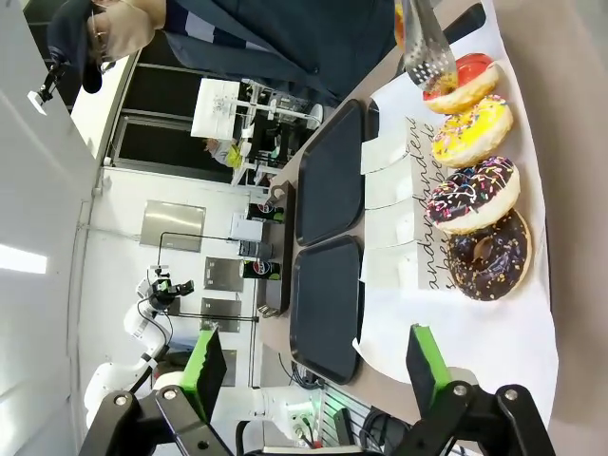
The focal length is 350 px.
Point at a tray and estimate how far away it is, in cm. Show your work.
Pixel: (328, 289)
Endpoints: (323, 375), (331, 241)
Span in pixels = √((331 − 323)² + (375 − 241)²) = 134 px
True span ≈ 26.5 cm
Distance = focal length × true span / span in pixels = 350 × 26.5 / 134 = 69.2 cm
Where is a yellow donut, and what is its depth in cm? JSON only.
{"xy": [471, 133], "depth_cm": 26.1}
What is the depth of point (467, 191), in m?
0.247
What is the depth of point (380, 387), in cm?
46.9
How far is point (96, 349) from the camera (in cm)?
317.1
